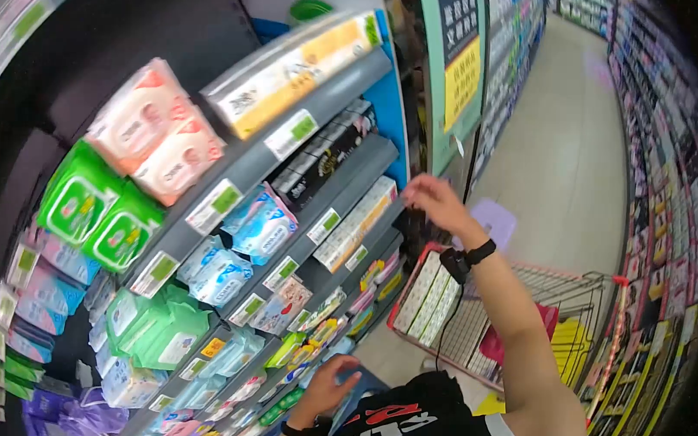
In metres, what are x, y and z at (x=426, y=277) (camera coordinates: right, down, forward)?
(0.280, 0.211, 0.897)

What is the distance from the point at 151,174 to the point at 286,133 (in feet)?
0.643

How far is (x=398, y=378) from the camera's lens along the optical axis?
49.62 inches

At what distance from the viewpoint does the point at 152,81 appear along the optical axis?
0.671 ft

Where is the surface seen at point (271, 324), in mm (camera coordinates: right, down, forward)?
(-188, 268, 604)

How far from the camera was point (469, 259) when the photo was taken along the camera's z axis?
43.6 cm

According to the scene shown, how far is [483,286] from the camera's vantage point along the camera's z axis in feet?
1.360

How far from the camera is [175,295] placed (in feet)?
1.397

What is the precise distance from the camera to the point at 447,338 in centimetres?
94.0

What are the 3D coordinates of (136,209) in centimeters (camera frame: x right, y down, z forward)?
(-27.6, -1.1, 26.3)

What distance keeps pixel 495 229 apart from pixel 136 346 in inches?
53.07

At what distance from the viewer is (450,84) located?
0.567 m

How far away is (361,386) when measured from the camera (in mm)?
1260

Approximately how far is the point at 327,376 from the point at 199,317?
0.276 meters

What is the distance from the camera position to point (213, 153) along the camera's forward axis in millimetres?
324
